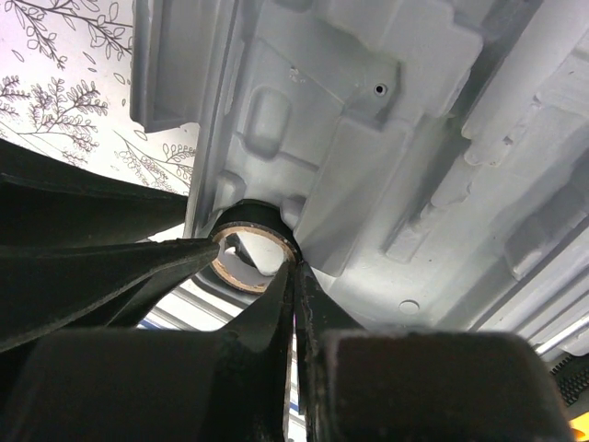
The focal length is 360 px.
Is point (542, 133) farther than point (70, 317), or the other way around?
point (542, 133)

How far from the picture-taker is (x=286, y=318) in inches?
3.55

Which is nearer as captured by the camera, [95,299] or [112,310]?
[95,299]

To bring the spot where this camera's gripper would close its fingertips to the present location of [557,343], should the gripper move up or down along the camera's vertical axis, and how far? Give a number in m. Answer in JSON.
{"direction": "down", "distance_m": 0.024}

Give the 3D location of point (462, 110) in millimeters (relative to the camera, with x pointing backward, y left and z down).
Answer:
(-103, -47, -33)

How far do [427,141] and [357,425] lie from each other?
97 millimetres

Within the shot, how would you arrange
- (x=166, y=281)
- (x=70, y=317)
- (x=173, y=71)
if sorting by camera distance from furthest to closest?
1. (x=166, y=281)
2. (x=173, y=71)
3. (x=70, y=317)

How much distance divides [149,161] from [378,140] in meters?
0.11

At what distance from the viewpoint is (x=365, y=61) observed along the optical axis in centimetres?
10.4

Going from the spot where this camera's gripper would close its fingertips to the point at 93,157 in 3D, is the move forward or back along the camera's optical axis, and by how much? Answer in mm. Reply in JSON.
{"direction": "forward", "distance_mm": 22}

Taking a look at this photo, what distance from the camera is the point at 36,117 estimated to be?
16.8cm

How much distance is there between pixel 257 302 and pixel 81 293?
0.139 ft

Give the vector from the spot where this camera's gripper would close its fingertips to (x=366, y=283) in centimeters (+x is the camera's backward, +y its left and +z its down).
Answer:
(-0.9, -3.1, 0.7)

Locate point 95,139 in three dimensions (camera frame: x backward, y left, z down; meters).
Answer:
(-0.165, 0.094, -0.040)

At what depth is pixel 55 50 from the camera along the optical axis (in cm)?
14.6

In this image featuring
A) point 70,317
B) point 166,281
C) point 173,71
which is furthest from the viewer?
point 166,281

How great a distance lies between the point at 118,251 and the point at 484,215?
11.7 centimetres

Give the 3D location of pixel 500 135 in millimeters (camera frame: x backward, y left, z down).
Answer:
(-98, -55, -24)

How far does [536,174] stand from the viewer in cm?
11.0

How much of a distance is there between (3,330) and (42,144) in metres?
0.15

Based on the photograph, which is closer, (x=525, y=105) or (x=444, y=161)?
(x=525, y=105)

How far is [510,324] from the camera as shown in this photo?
5.18 inches

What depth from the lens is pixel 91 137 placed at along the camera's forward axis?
165 millimetres

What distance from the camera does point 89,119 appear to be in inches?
6.30

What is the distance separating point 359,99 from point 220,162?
5.5 cm

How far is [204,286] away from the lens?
168mm

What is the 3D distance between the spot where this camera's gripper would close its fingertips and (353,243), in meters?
0.03
